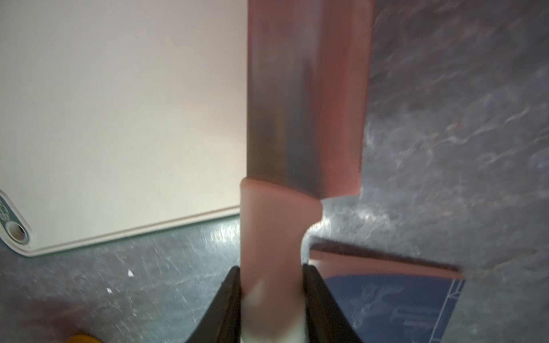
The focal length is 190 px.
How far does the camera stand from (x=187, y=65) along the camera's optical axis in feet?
0.495

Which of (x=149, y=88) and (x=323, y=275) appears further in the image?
(x=323, y=275)

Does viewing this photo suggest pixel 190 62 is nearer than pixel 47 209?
Yes

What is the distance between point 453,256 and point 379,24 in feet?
0.619

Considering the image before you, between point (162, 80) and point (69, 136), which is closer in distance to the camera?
point (162, 80)

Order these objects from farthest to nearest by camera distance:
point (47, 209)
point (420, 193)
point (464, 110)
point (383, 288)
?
point (47, 209) > point (383, 288) > point (420, 193) > point (464, 110)

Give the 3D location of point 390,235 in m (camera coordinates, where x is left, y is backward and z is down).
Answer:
(-0.107, -0.172, 0.055)

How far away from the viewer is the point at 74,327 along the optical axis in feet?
0.934

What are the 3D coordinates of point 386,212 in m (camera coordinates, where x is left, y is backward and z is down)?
(-0.100, -0.167, 0.034)

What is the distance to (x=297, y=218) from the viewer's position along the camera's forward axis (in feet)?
0.247

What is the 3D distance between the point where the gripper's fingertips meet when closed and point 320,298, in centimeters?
2.9

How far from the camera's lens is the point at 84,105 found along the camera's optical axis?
0.173 m

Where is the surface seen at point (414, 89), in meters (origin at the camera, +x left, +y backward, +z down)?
(-0.104, -0.139, -0.054)

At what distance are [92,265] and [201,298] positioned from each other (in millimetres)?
147

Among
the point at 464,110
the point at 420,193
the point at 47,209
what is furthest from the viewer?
the point at 47,209

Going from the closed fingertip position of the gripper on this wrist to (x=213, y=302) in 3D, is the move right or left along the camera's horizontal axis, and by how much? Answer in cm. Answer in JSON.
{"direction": "left", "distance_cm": 2.2}

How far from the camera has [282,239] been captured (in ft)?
0.244

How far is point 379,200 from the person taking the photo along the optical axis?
16.5cm

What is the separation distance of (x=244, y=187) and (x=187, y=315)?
0.821 feet

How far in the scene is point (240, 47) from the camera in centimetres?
14.3

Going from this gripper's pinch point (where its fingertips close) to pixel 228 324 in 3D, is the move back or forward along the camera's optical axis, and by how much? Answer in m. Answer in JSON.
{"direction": "back", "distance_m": 0.029}

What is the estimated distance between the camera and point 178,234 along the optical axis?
20.6 centimetres

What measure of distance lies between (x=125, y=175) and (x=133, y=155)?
23 millimetres

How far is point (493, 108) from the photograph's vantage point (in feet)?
0.441

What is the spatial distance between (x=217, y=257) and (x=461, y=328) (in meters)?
0.252

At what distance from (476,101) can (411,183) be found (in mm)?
66

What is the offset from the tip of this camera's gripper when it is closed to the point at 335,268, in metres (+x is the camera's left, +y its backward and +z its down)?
(-0.061, -0.087, 0.036)
